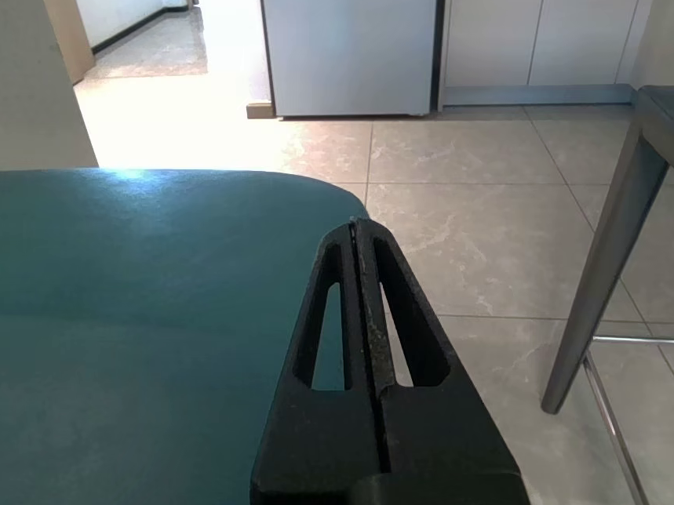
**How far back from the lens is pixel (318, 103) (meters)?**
About 2.018 meters from the camera.

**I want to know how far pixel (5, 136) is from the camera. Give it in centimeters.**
The camera is 74.2 centimeters from pixel (5, 136).

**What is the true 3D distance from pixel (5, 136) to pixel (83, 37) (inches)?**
About 91.6 inches.

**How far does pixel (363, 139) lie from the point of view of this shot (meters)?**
I'd say 1.891 meters.

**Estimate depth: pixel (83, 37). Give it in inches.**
Approximately 104.6 inches.

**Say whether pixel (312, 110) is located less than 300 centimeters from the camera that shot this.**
Yes

